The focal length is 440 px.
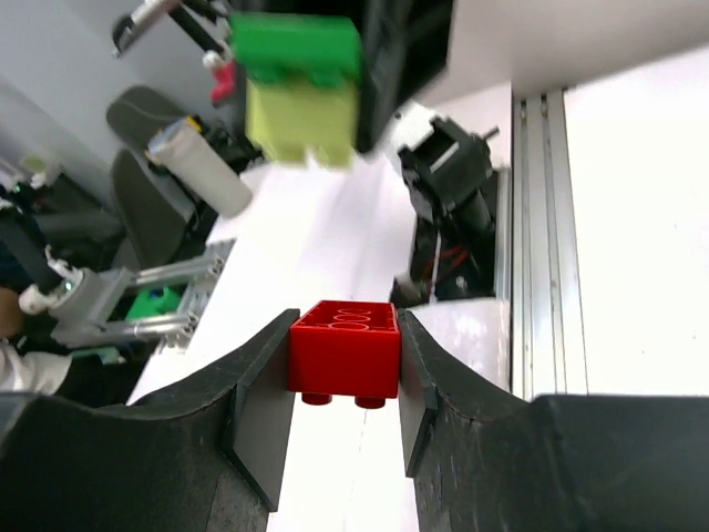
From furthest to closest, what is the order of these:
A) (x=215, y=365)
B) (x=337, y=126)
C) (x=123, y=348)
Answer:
(x=123, y=348) > (x=337, y=126) > (x=215, y=365)

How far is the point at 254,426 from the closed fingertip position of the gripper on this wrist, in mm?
68

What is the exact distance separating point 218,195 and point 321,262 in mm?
311

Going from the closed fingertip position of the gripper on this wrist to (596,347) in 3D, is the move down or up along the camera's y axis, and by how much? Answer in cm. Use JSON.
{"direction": "down", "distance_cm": 5.7}

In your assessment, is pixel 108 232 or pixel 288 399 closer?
pixel 288 399

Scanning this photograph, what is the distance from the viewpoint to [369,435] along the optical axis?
447mm

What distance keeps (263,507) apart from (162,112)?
2939 mm

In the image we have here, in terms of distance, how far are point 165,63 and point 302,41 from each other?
2.783 metres

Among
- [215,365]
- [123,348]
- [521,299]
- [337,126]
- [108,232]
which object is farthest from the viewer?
[108,232]

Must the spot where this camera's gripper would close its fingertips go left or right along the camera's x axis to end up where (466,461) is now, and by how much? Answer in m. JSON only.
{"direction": "right", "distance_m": 0.018}

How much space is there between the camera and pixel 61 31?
7.264 feet

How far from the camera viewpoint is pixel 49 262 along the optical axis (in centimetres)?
86.5

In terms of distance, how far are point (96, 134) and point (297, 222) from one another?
7.810ft

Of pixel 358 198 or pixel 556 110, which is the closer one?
pixel 556 110

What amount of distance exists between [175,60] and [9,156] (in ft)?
3.542

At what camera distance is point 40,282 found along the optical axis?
33.59 inches

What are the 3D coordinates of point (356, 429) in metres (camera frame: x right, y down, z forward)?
(-0.009, 0.177, 0.460)

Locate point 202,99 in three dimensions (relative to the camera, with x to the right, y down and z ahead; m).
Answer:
(-0.963, -0.972, 2.568)

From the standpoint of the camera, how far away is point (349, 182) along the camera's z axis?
0.744m

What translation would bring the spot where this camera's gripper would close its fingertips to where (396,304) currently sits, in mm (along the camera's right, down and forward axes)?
(45, 32, 386)

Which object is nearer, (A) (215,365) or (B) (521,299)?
(A) (215,365)

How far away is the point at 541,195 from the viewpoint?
0.531 metres

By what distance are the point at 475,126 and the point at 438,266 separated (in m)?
0.257

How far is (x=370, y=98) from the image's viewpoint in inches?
4.82

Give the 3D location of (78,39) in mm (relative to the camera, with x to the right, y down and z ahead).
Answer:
(-1504, -1174, 2259)

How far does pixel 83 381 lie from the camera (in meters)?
0.857

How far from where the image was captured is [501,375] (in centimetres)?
40.3
